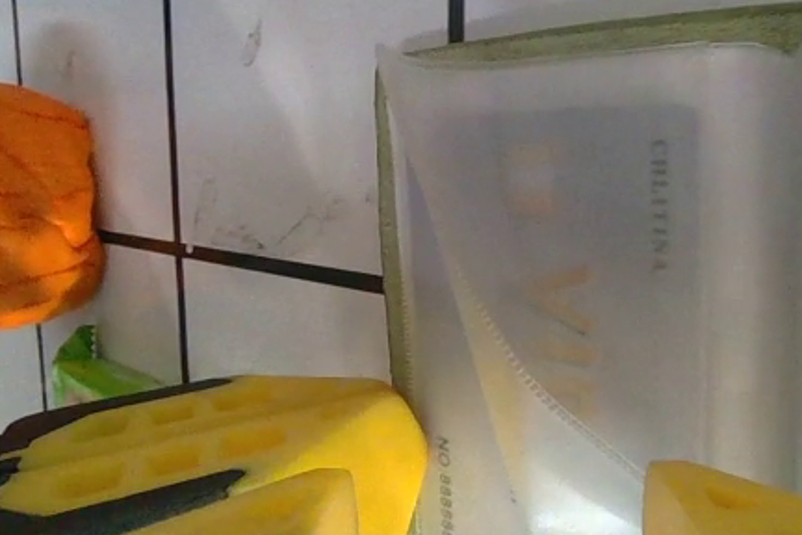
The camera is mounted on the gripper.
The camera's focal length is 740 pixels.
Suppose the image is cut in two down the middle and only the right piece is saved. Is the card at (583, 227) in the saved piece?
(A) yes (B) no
A
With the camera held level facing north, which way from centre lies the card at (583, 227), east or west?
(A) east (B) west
A
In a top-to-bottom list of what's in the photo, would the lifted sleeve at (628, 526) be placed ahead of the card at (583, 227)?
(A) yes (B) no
B
